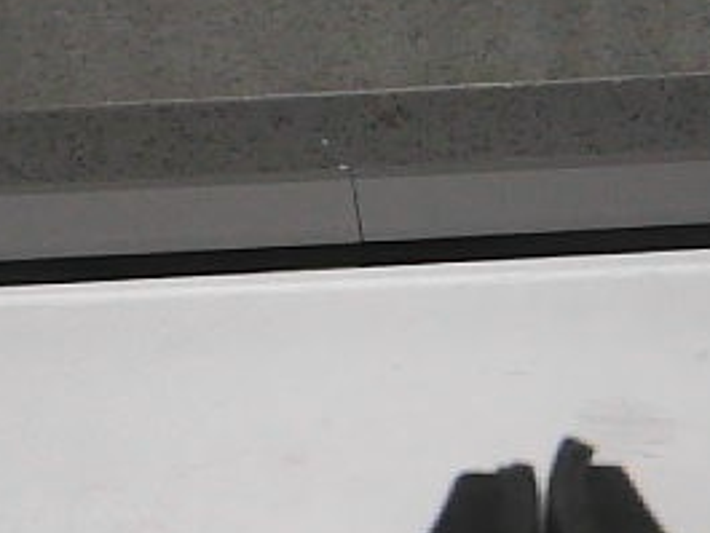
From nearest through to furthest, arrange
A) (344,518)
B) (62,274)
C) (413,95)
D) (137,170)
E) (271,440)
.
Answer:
(344,518) < (271,440) < (413,95) < (137,170) < (62,274)

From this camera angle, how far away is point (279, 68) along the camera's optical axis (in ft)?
2.042

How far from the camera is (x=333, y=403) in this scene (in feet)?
1.843

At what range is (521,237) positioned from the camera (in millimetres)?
636

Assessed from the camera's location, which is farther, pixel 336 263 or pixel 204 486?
pixel 336 263

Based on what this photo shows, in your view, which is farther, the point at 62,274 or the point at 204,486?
the point at 62,274

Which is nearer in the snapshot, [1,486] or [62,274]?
[1,486]

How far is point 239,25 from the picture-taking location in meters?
0.671

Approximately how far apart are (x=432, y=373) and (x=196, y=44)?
21.0 centimetres

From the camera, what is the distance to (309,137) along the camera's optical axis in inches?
23.86

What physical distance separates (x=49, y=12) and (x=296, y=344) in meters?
0.241

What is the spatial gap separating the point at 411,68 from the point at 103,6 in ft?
0.638

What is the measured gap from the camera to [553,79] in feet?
1.893

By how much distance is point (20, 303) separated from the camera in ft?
2.153

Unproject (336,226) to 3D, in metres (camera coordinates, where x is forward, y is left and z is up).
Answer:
(0.643, 0.009, 0.019)

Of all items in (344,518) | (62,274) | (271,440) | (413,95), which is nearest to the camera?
(344,518)

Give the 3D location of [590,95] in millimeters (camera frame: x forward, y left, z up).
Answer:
(575, -104, 76)

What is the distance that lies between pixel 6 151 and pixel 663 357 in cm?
31.2

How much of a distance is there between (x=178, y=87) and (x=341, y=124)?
3.04 inches

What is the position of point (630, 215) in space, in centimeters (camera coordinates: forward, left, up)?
(62.1, -13.2, 2.4)

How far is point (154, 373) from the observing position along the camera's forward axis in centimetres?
59.5

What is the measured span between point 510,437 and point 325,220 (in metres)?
0.165

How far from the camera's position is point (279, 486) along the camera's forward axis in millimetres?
522
